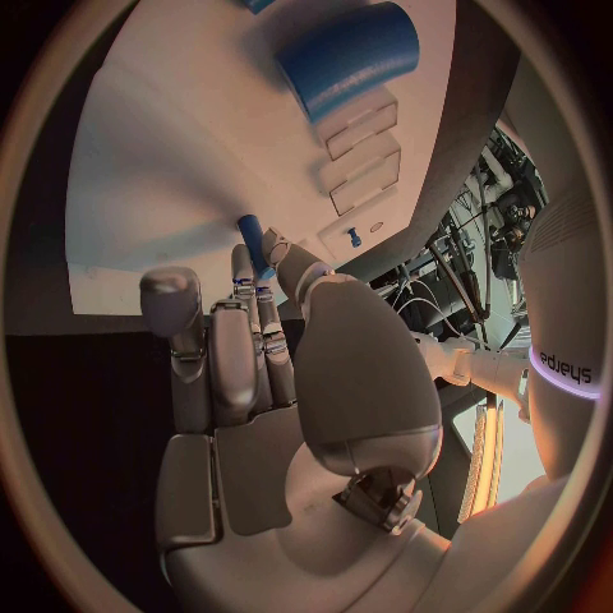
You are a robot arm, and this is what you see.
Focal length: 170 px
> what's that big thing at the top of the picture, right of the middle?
it's a thick, curved blue piece lying on the white table.
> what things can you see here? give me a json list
["robot hand", "blue cylinder", "large curved blue piece", "small blue peg", "pale rectangular pieces", "white table", "robot body with a glowing purple ring", "cables", "glowing yellow strip"]
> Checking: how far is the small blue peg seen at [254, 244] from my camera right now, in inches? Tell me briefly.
4.9 inches or so.
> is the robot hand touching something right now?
yes, it looks like it
